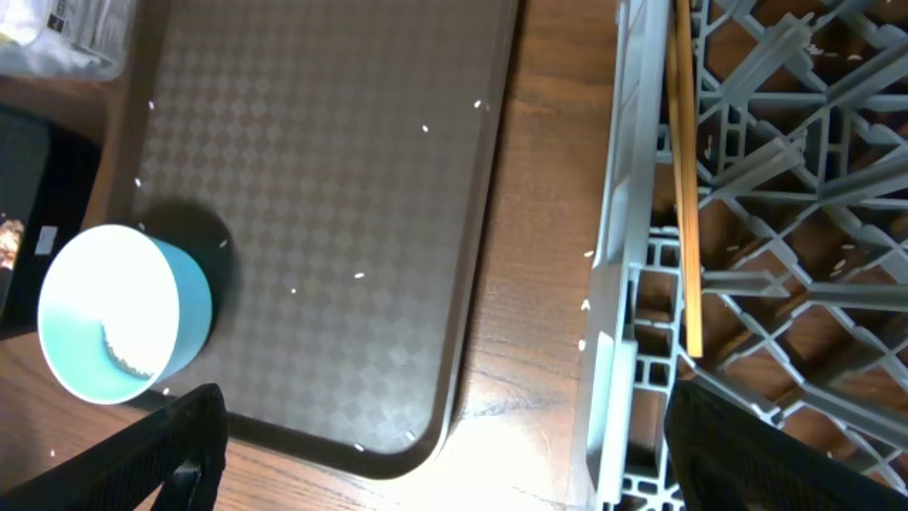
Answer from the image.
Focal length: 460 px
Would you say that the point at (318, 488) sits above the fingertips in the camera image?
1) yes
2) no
2)
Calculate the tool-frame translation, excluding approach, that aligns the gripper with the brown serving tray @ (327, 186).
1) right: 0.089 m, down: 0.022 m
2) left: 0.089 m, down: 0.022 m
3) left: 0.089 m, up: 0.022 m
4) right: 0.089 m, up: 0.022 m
2)
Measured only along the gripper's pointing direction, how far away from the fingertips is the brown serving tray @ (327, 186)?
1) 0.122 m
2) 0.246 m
2)
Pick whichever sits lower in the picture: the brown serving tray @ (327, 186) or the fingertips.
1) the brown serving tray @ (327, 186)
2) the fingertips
2)
